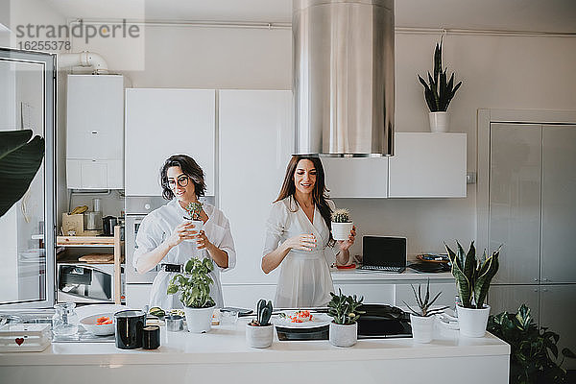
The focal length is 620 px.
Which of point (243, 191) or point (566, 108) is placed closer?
point (243, 191)

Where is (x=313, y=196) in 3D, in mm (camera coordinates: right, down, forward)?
(141, 24, 3424)

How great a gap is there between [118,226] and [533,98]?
3.23m

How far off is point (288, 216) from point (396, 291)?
1.17 meters

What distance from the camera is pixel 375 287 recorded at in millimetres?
4098

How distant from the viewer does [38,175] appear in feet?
13.1

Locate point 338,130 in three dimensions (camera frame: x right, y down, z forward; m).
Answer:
(0.19, -0.24, 2.37)

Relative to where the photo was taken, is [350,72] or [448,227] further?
[448,227]

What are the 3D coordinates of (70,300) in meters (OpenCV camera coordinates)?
(-1.50, 0.75, 4.27)

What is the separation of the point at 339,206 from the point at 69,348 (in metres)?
2.70

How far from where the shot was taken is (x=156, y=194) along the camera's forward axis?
3.98 metres

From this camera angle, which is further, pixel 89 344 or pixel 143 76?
pixel 143 76

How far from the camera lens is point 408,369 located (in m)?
2.27

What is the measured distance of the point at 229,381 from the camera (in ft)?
7.25

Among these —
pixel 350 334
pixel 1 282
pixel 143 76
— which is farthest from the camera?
pixel 143 76

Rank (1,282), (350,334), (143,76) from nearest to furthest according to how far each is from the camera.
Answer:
(350,334) < (1,282) < (143,76)

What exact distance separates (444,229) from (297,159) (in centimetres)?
177

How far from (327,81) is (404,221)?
2518 millimetres

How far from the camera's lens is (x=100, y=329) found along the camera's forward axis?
235 centimetres

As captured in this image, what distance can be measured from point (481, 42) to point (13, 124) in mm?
3334

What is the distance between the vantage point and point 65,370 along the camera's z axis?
216 cm

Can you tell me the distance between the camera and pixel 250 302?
4074 millimetres

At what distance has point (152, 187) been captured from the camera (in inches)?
157
